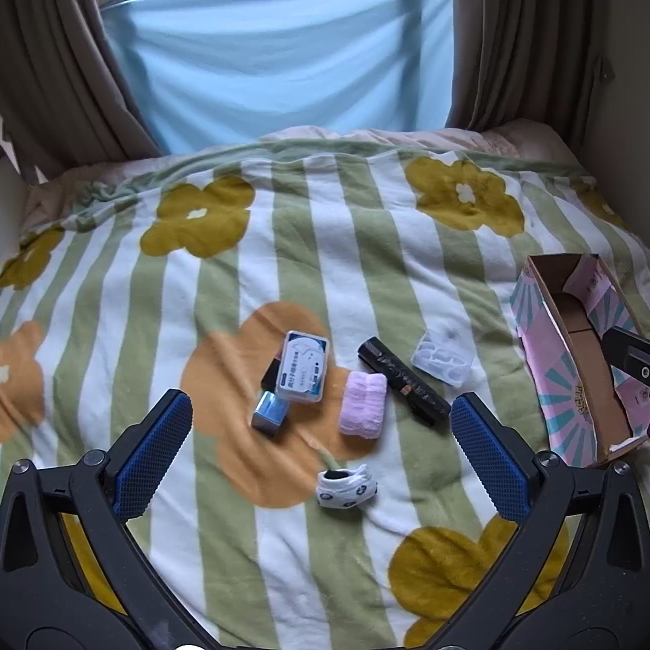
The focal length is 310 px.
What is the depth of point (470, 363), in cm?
39.9
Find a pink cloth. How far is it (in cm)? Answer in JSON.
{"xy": [365, 389], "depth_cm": 35.9}
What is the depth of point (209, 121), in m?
0.883
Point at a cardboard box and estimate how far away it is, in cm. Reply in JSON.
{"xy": [568, 299], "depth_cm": 43.1}
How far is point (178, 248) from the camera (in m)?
0.528
